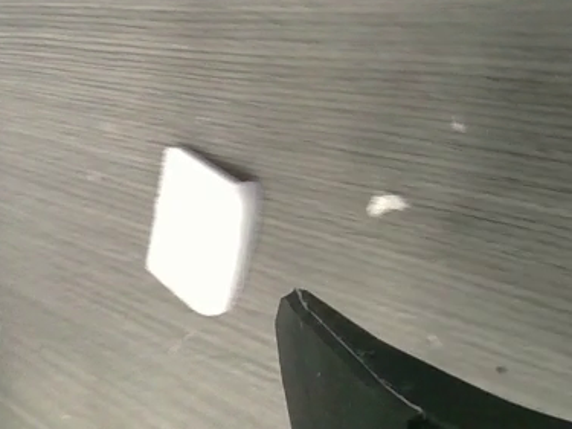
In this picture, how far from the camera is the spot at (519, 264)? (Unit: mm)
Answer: 163 mm
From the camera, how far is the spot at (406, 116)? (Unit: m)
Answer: 0.169 m
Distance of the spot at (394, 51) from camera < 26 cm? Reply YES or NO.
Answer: YES
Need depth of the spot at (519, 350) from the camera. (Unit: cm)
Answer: 16.9 cm
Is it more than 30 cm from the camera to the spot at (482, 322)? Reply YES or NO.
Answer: NO
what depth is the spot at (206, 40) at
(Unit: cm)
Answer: 19.7 cm
